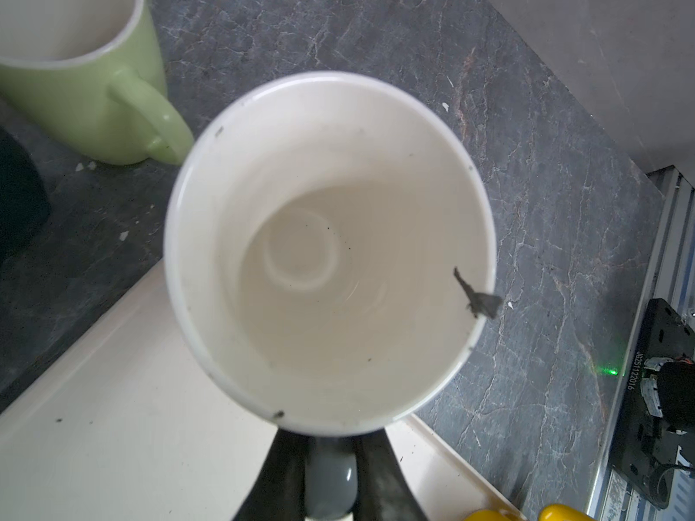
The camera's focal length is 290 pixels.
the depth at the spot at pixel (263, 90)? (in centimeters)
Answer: 7 centimetres
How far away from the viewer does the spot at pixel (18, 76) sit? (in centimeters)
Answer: 11 centimetres
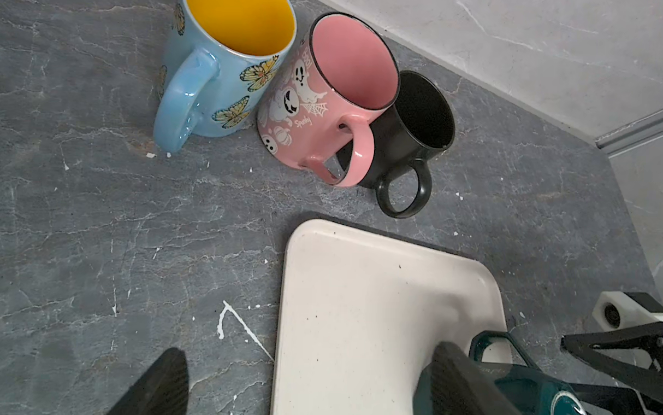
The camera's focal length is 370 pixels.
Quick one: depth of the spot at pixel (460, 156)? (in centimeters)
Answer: 52 centimetres
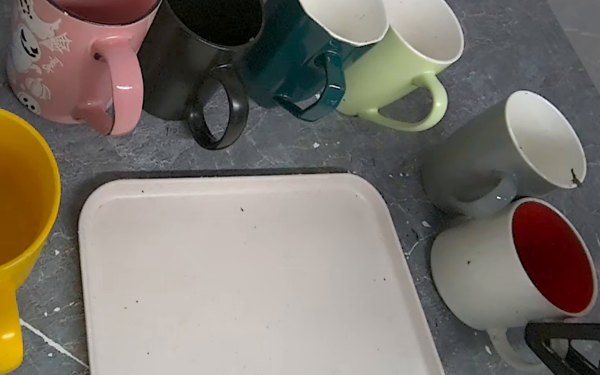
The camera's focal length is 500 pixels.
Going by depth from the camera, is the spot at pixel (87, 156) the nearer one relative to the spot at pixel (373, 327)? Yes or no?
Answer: yes
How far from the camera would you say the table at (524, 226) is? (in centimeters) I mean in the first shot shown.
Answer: 33 centimetres
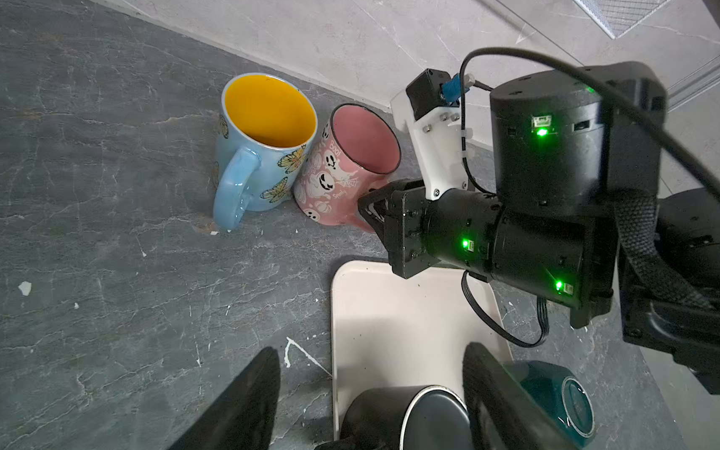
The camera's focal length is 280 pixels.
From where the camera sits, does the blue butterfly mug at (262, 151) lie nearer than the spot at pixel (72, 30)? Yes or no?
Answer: yes
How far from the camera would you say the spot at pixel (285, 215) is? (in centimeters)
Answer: 35 centimetres
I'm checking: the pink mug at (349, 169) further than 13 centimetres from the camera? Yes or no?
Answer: yes
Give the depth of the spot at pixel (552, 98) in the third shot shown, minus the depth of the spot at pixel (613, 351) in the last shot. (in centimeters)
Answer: 17 centimetres
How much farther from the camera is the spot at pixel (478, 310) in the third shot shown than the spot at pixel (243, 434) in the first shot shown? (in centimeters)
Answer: 26 centimetres
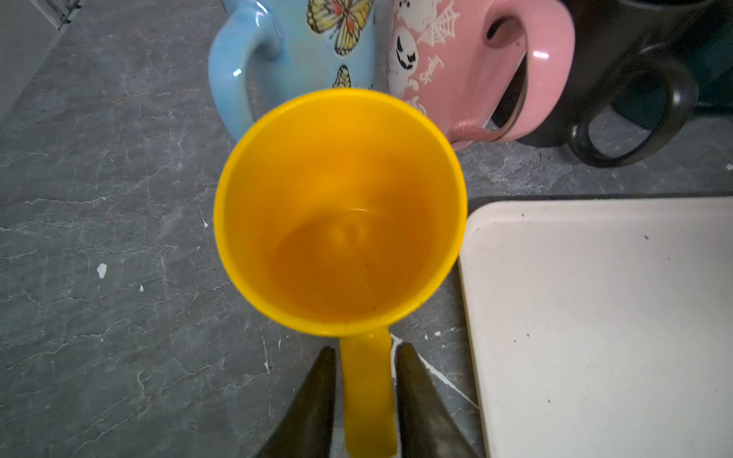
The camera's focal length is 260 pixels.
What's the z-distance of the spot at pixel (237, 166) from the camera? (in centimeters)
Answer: 9 centimetres
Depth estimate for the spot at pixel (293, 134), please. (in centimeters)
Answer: 10 centimetres
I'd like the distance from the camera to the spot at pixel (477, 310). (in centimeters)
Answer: 16 centimetres
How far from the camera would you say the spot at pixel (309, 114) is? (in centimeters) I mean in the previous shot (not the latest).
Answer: 28 centimetres
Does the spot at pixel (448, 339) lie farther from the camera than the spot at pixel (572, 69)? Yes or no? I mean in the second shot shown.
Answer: no
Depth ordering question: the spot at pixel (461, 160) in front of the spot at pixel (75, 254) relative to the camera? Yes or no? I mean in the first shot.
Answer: yes
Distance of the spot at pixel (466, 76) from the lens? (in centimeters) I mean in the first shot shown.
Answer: 34 centimetres
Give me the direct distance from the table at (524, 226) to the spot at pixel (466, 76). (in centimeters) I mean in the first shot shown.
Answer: 17 centimetres
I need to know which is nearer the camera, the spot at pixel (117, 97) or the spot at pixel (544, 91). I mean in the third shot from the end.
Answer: the spot at pixel (117, 97)
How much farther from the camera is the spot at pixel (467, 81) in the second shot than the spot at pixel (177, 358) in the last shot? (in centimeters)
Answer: 44 centimetres
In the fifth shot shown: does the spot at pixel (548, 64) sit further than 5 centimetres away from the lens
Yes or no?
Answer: yes
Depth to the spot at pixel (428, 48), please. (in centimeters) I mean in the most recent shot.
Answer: 14 centimetres
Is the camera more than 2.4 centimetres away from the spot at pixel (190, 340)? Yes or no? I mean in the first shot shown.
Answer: yes
